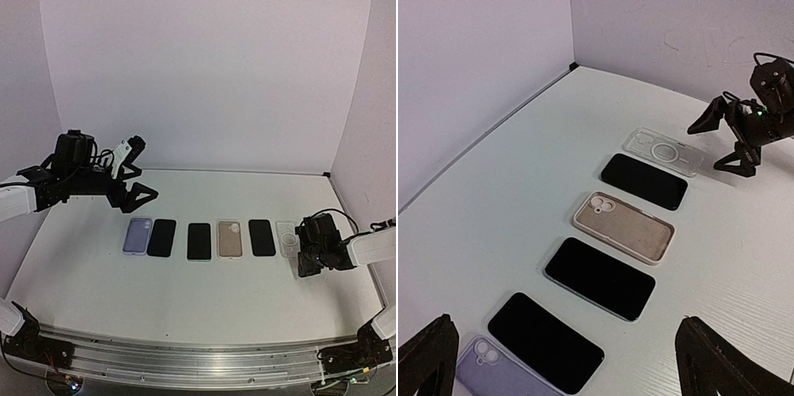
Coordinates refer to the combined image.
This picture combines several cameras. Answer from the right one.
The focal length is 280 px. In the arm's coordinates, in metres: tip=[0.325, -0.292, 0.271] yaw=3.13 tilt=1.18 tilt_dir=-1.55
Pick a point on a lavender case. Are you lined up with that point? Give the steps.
Lavender case: at (491, 371)
Where the gripper would land if lowered vertically: (585, 381)
Offset right in the picture ~ -0.118 m
Offset up in the picture ~ 0.008 m
Picture right, in the arm's axes = (cos(yaw), sin(yaw)) = (cos(3.13), sin(3.13)) = (-1.000, 0.012)
Picture up, in the arm's axes = (-sin(yaw), cos(yaw)) = (-0.012, -1.000)
Move = offset right * picture right + offset up * picture up = -0.118 * (-1.000, 0.012) + 0.008 * (-0.012, -1.000) = (0.118, -0.009) m
Target = tip + move = (0.325, -0.292) + (0.118, -0.009) = (0.443, -0.301) m
Length of the move = sqrt(0.118**2 + (-0.009)**2) = 0.118 m
Lined up (within 0.02 m)? 0.118 >= 0.02, so no
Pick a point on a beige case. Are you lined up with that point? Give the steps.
Beige case: at (624, 227)
Where the gripper would land if lowered vertically: (585, 381)
Offset right in the picture ~ 0.066 m
Offset up in the picture ~ 0.223 m
Picture right, in the arm's axes = (cos(yaw), sin(yaw)) = (cos(3.13), sin(3.13)) = (-1.000, 0.012)
Picture up, in the arm's axes = (-sin(yaw), cos(yaw)) = (-0.012, -1.000)
Move = offset right * picture right + offset up * picture up = 0.066 * (-1.000, 0.012) + 0.223 * (-0.012, -1.000) = (-0.069, -0.222) m
Target = tip + move = (0.325, -0.292) + (-0.069, -0.222) = (0.256, -0.514) m
Length of the move = sqrt((-0.069)**2 + (-0.222)**2) = 0.232 m
Lined up (within 0.02 m)? 0.232 >= 0.02, so no
